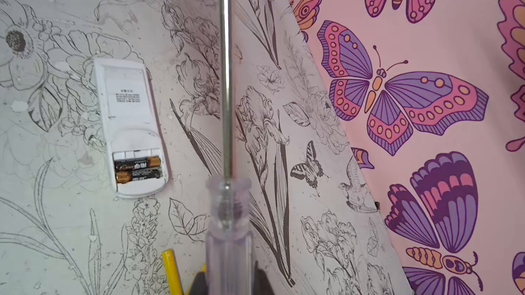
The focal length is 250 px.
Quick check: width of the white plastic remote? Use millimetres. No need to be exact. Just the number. 56
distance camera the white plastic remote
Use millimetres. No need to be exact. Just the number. 263
